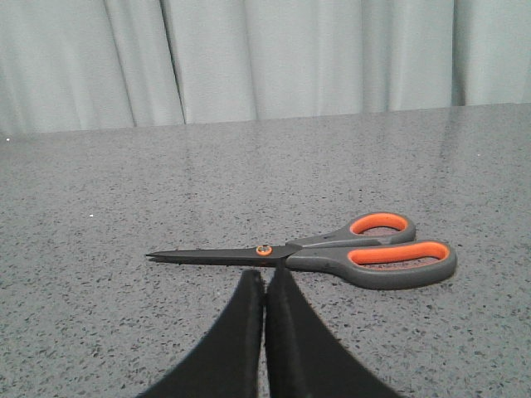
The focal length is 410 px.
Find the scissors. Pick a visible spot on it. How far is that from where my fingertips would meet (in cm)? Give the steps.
Where the fingertips would meet: at (264, 298), depth ≈ 11.6 cm
Scissors: at (380, 260), depth ≈ 26.5 cm
Forward = object depth - fingertip depth = 26.5 - 11.6 = 14.9 cm
Right of the fingertips ≈ 7.4 cm
Down from the fingertips ≈ 1.7 cm
Total distance = √(forward² + right² + down²) = √(14.9² + 7.4² + 1.7²) = 16.7 cm
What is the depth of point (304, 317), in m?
0.087
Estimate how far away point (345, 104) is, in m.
0.598
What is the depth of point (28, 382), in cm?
19.5
